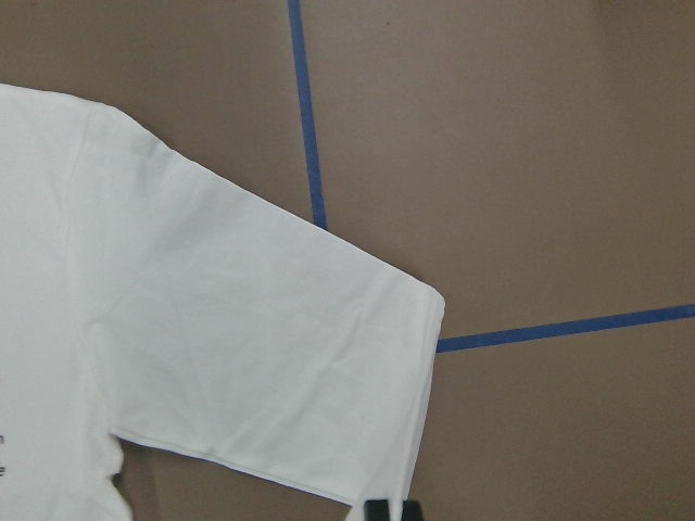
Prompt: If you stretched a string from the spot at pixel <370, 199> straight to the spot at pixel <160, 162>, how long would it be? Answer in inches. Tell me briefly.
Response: Somewhere around 6.7 inches.

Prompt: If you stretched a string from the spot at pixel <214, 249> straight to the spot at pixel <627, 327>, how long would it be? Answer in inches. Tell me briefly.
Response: Somewhere around 12.8 inches.

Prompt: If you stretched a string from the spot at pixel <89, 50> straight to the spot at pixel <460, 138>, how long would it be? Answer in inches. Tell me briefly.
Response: Somewhere around 12.2 inches.

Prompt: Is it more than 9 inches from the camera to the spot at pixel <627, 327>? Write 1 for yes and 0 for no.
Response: 1

